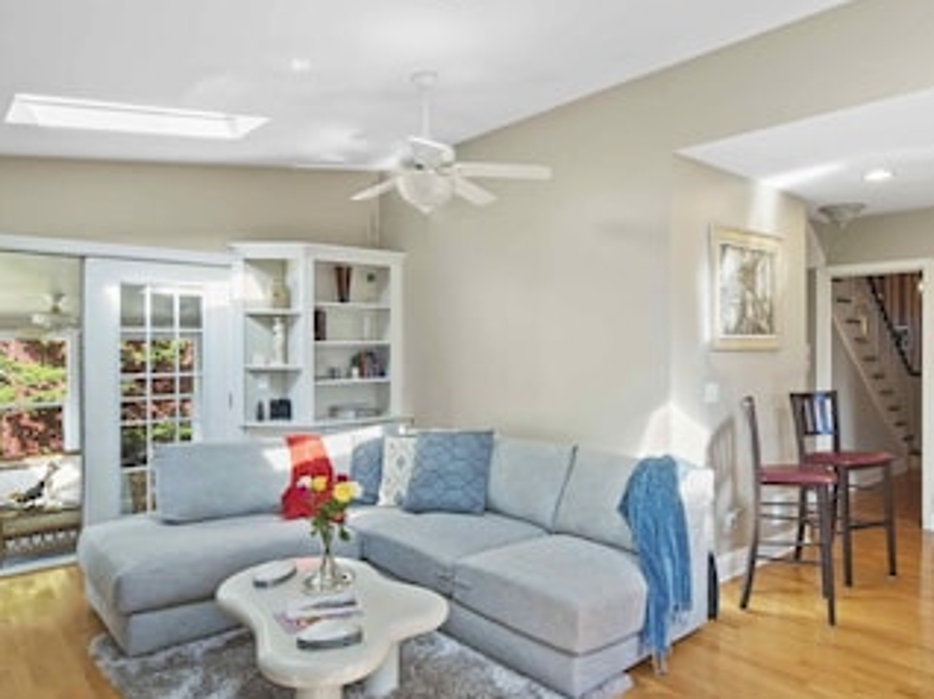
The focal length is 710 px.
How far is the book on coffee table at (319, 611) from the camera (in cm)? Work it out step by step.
Opposite edges: (277, 619), (359, 601)
Actual span ~ 31.5 cm
Apparent span = sqrt((359 - 277)**2 + (619 - 601)**2) = 84 px
Distance from the camera = focal length * actual span / apparent span = 710 * 31.5 / 84 = 266.2 cm
